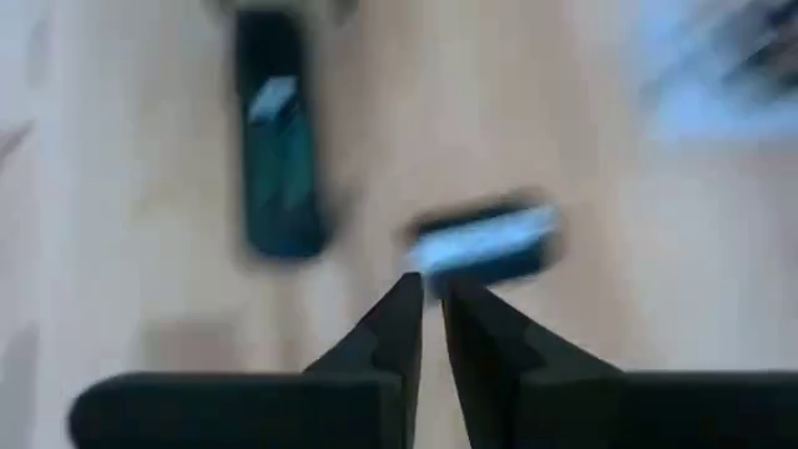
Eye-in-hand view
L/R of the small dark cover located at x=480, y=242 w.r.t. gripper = right
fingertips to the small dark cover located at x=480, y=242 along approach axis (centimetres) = 8.3
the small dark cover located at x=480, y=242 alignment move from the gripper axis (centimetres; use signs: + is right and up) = (2.9, -2.0)
